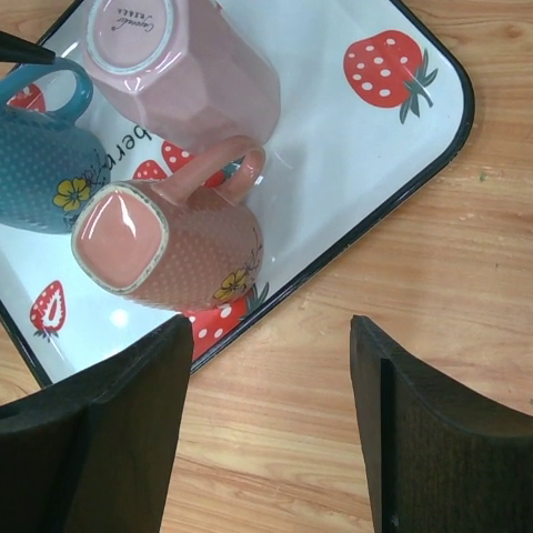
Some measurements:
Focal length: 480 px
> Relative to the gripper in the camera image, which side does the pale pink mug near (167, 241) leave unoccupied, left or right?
Right.
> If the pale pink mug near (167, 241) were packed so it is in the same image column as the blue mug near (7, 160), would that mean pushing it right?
No.
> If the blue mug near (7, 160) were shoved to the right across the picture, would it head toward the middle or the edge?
The middle.
